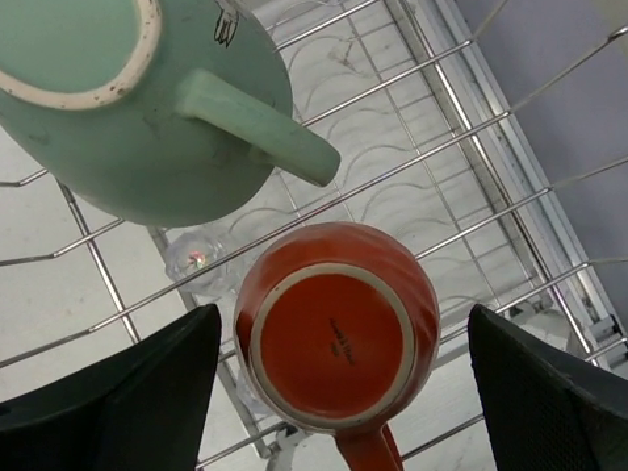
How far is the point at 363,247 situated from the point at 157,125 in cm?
6.0

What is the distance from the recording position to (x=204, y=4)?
13.8 centimetres

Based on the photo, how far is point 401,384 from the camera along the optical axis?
4.72 inches

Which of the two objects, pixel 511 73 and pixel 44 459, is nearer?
pixel 44 459

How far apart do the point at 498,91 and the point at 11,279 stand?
0.530m

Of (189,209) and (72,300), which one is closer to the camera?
(189,209)

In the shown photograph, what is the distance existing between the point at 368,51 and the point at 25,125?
39.4cm

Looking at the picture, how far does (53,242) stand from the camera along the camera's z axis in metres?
0.531

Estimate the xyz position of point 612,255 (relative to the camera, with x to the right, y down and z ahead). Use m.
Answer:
(0.290, 0.020, 0.482)

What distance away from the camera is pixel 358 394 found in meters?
0.120

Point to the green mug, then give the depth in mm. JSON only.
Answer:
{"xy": [111, 67], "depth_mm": 121}

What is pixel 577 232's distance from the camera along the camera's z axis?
52.2 centimetres

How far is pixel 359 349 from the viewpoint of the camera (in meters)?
0.121

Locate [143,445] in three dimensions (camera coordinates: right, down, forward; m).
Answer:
(-0.031, 0.039, 0.097)

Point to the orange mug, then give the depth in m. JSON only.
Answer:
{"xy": [336, 330], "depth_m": 0.122}

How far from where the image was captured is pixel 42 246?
0.532 m

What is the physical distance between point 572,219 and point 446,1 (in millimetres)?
260

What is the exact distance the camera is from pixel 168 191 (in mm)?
152
